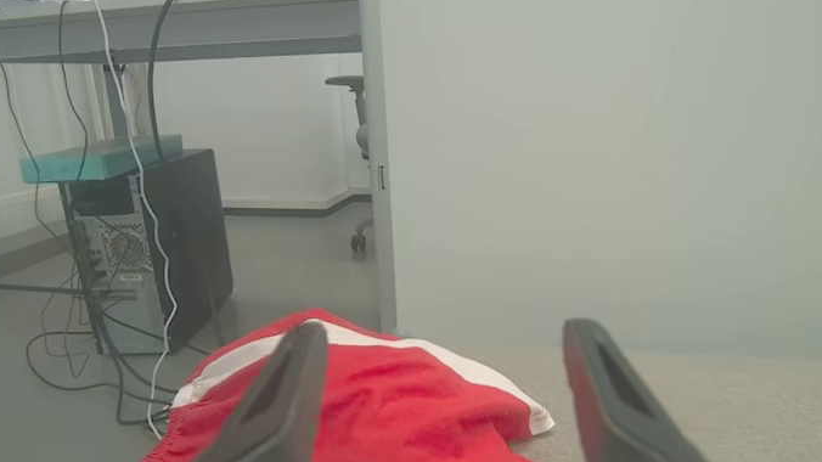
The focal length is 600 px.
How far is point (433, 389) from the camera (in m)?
0.35
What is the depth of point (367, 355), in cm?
35.7
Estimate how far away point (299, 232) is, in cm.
266.7
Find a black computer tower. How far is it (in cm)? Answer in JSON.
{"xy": [128, 291], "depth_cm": 134.4}
